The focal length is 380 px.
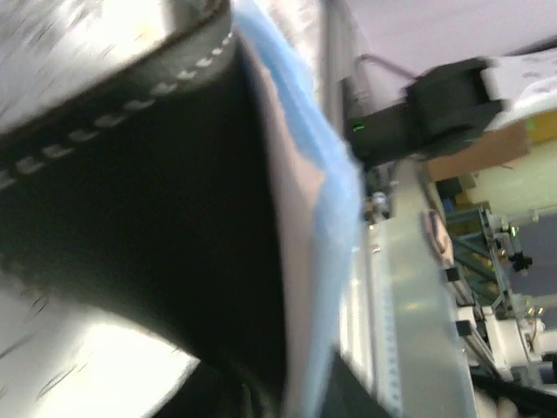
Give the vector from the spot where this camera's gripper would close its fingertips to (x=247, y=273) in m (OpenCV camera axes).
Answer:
(-0.004, -0.023, -0.029)

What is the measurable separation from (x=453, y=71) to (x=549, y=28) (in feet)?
1.436

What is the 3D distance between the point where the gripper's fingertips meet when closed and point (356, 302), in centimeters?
26.6

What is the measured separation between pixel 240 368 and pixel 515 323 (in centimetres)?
116.6

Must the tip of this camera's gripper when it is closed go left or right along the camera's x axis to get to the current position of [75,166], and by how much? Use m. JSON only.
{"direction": "left", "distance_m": 0.032}

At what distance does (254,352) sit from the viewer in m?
0.066

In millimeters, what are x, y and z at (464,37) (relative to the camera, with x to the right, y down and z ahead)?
(332, -306, 678)

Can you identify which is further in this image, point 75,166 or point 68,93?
point 68,93

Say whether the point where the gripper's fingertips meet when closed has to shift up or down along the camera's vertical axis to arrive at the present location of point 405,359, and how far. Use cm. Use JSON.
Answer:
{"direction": "down", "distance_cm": 13.6}

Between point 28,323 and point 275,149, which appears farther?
point 28,323

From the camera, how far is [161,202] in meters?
0.064

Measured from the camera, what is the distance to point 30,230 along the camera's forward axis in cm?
6.2

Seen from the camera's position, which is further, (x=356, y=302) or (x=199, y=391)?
(x=356, y=302)

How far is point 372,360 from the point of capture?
34.5 cm

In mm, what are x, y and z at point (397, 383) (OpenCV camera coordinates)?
(120, 177, 385)

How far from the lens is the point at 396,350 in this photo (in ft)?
1.334

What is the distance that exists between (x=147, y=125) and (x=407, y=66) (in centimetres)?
76.6

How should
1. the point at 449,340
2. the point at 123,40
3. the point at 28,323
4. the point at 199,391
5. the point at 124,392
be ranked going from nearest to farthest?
the point at 199,391, the point at 28,323, the point at 124,392, the point at 123,40, the point at 449,340

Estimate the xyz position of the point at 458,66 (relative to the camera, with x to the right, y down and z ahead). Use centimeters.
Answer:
(17.9, -14.2, 37.8)

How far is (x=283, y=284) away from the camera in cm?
6.5

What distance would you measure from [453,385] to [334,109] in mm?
492

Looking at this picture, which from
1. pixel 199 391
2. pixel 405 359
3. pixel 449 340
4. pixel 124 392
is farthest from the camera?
pixel 449 340

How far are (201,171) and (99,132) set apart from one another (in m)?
0.017

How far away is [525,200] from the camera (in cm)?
360.5

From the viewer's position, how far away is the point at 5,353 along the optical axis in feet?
0.350

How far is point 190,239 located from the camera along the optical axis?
66mm

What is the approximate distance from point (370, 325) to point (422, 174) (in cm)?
58.8
